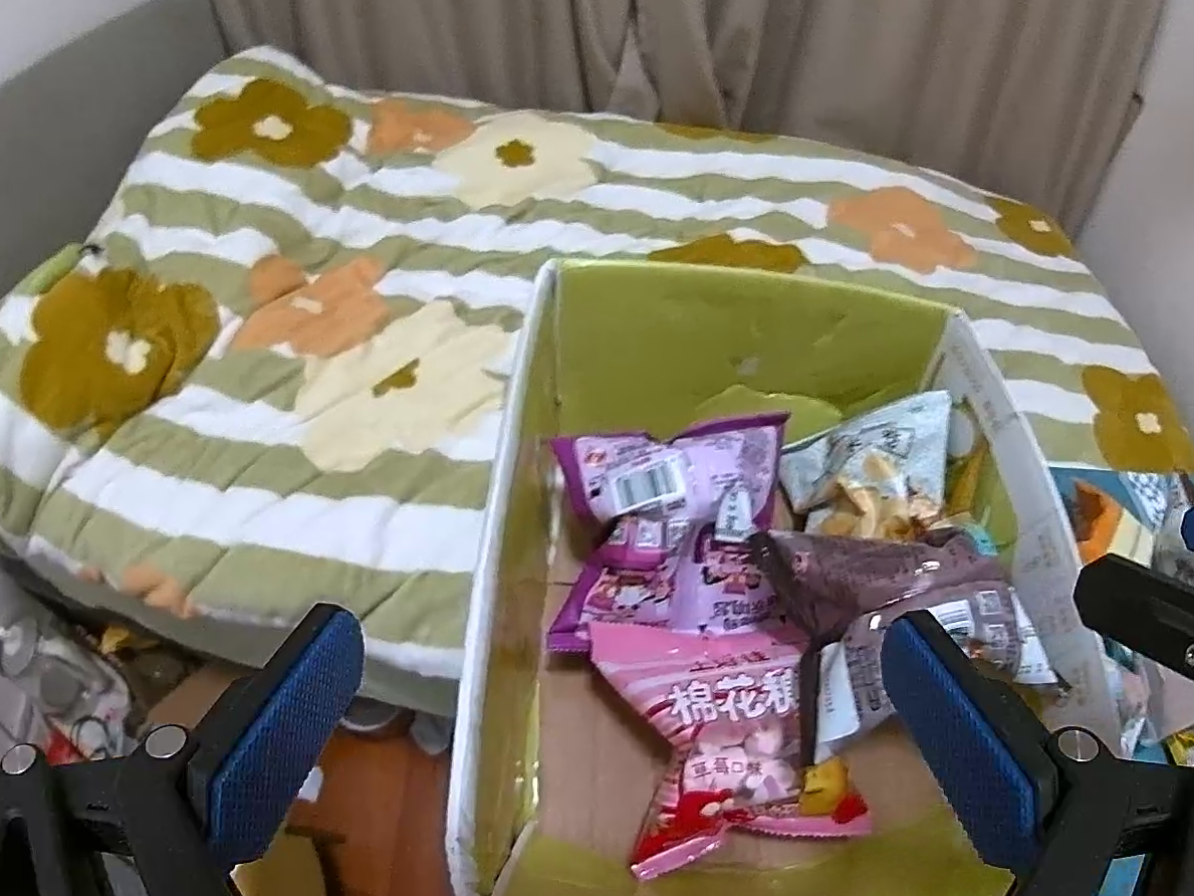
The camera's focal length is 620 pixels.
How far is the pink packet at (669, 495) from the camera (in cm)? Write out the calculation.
Real size ~ 10.3 cm
Endpoints: (573, 506), (776, 483)
Apparent size = sqrt((776 - 573)**2 + (506 - 483)**2) = 204 px
Depth = focal length * real size / apparent size = 620 * 10.3 / 204 = 31.3 cm
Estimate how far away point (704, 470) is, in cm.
30.3
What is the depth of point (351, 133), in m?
0.966
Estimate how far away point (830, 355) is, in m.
0.377
